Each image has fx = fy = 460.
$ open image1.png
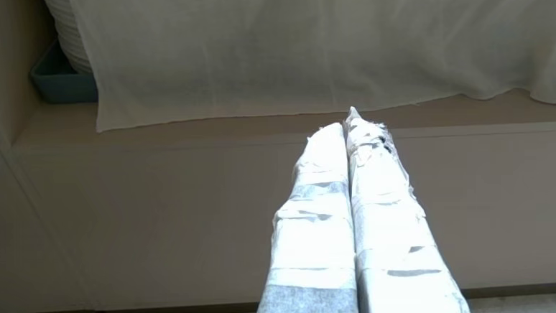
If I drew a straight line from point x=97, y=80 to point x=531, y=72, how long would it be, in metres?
0.528 m
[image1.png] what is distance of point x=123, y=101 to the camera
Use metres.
0.570 m
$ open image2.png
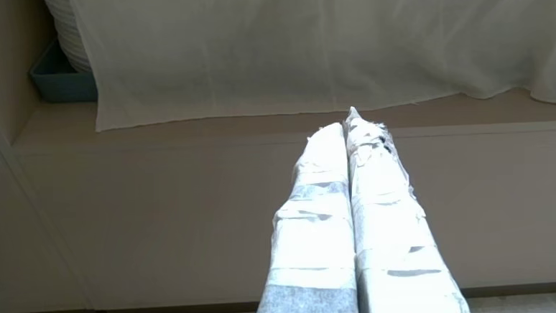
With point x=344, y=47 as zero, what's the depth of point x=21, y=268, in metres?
0.152 m
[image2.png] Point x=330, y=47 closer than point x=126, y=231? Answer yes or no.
Yes
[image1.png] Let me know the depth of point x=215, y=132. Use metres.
0.544 m
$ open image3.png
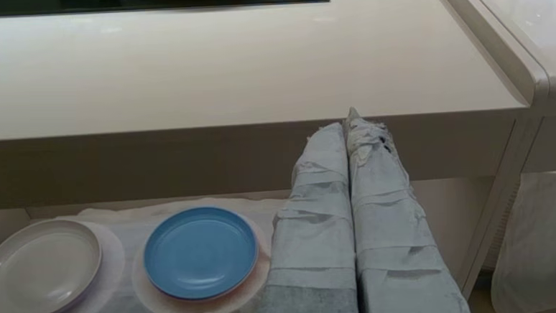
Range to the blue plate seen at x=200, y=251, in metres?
0.807 m
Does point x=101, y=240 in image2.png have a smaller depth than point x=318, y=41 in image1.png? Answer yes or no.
No
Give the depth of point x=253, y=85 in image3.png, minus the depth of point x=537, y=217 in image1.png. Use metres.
-0.152 m
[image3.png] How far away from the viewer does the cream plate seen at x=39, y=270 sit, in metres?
0.795 m
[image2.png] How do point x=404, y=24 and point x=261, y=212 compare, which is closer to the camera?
Point x=404, y=24
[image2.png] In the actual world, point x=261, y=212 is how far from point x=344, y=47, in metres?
0.239 m
